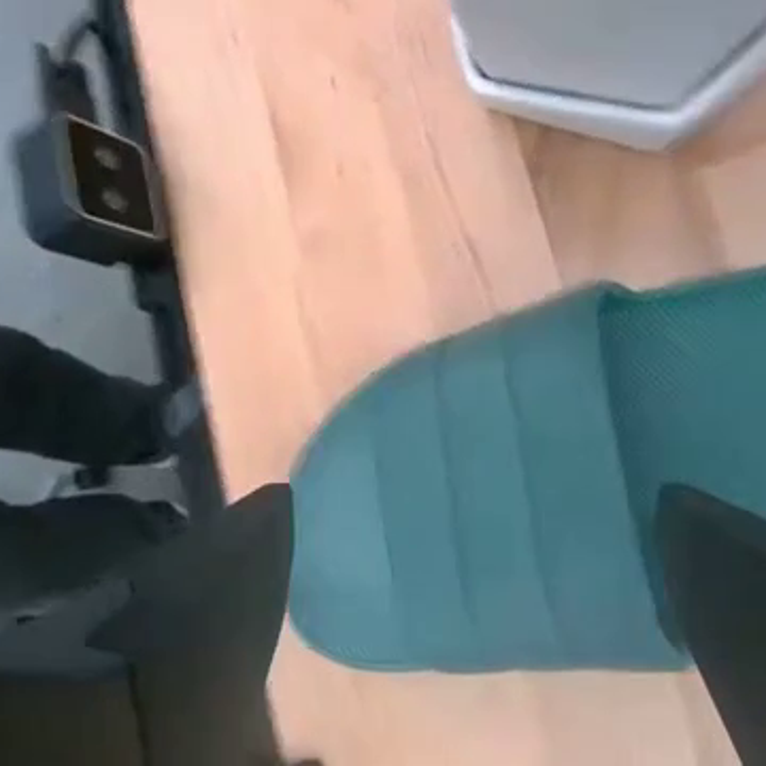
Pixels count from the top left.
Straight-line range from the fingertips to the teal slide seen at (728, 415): 4.3 inches.
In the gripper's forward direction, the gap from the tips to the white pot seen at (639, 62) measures 4.0 inches.
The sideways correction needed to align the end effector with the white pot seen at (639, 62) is 1.9 inches to the right.
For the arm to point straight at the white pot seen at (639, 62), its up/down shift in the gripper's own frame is 2.9 inches up.
